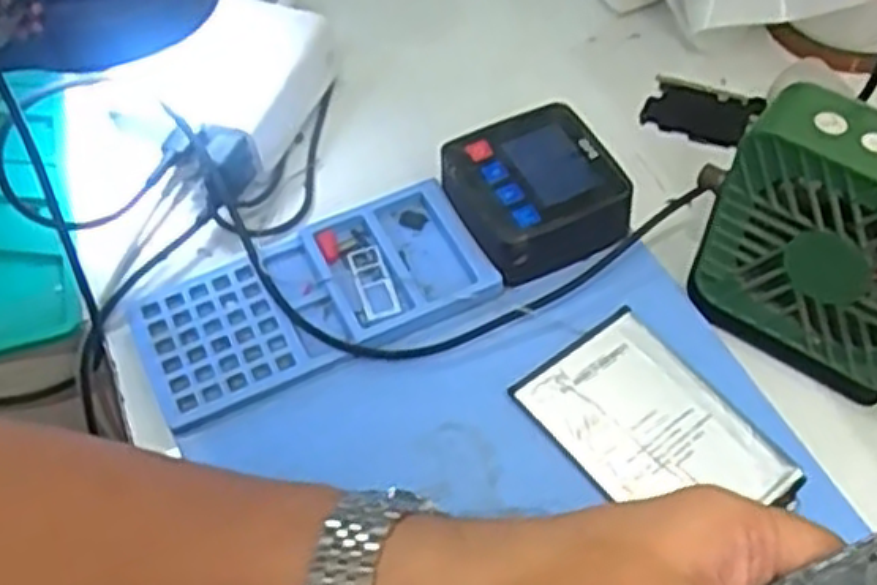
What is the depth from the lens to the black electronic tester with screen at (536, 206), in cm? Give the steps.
Edges: (464, 225), (610, 153)
True span across the view ~ 7.5 cm
Apparent span = sqrt((610 - 464)**2 + (225 - 153)**2) = 163 px
Focal length ~ 970 px
Depth = focal length * true span / apparent span = 970 * 7.5 / 163 = 44.6 cm
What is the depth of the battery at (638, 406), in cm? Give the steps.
Edges: (594, 327), (787, 506)
True span across the view ~ 10.5 cm
Apparent span = sqrt((787 - 594)**2 + (506 - 327)**2) = 263 px
Depth = focal length * true span / apparent span = 970 * 10.5 / 263 = 38.7 cm
